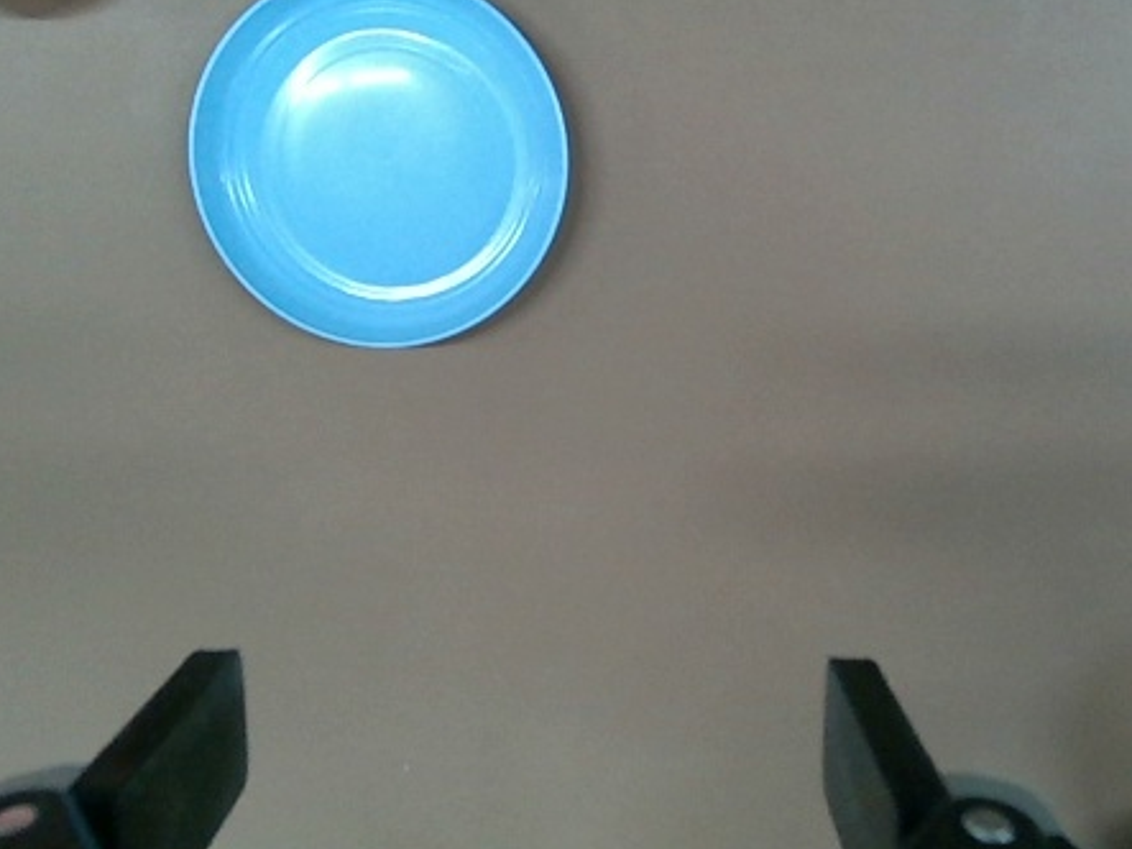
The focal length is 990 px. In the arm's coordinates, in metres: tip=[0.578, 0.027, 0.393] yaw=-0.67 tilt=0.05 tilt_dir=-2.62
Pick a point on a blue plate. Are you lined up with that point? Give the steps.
Blue plate: pixel (379, 144)
Spot straight below the gripper: (595, 314)
Error right in the picture ≈ -0.115 m
Error up in the picture ≈ 0.095 m
Picture right, in the arm's axes = (cos(yaw), sin(yaw)) = (cos(-0.67), sin(-0.67)) = (0.784, -0.621)
Picture up, in the arm's axes = (-sin(yaw), cos(yaw)) = (0.621, 0.784)
Move = error right × picture right + error up × picture up = -0.115 × (0.784, -0.621) + 0.095 × (0.621, 0.784) = (-0.031, 0.146) m
Target = tip + move = (0.578, 0.027) + (-0.031, 0.146) = (0.547, 0.173) m
Distance to move = √((-0.031)² + 0.146²) = 0.149 m
Lined up (within 0.02 m)? 0.149 ≥ 0.02, so no
